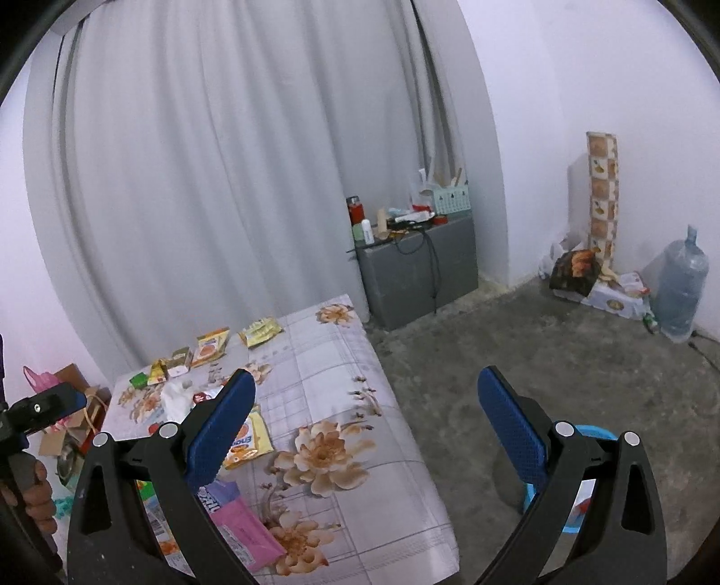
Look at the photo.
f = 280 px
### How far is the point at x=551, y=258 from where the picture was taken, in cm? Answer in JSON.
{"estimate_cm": 133.8}

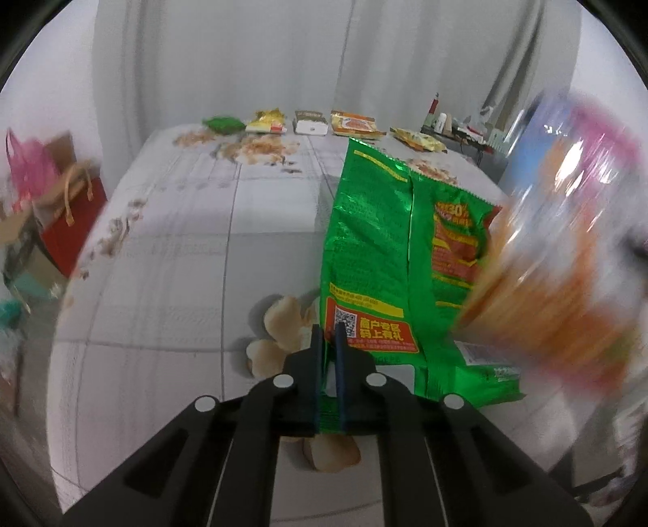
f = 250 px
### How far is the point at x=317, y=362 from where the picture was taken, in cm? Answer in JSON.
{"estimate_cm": 8.7}

